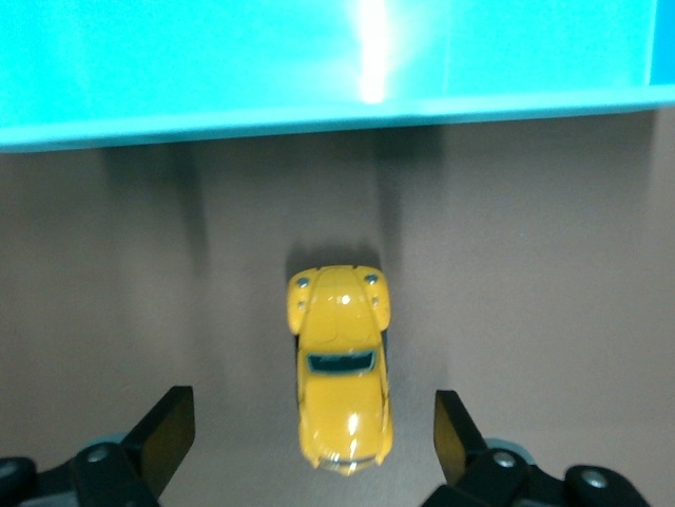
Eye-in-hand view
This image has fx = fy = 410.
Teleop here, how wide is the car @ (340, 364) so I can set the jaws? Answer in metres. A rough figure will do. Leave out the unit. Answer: 0.04
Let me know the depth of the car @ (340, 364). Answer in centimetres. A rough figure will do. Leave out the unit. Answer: 17
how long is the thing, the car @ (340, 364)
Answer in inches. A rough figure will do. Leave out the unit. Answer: 4
